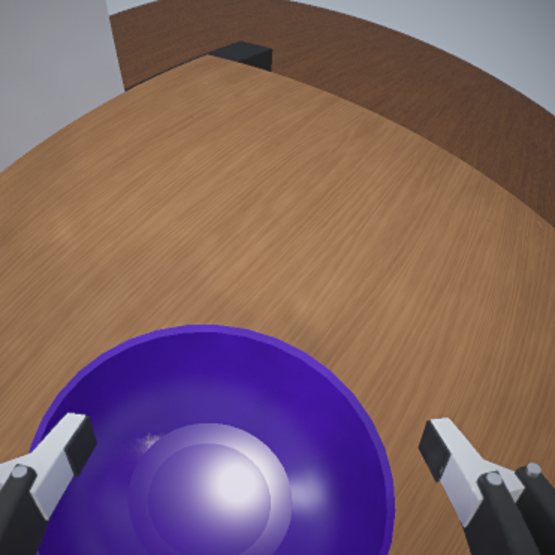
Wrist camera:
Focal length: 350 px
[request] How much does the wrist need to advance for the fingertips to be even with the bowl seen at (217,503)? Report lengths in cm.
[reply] 1.0 centimetres more.
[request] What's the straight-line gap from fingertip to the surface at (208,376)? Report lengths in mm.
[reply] The gap is 42 millimetres.
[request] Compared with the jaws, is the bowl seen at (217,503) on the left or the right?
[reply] Easy: left.
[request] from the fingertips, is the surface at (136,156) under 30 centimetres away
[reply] yes
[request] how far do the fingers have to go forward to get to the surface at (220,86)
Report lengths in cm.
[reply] 25.5 centimetres or so.
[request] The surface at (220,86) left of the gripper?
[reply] yes
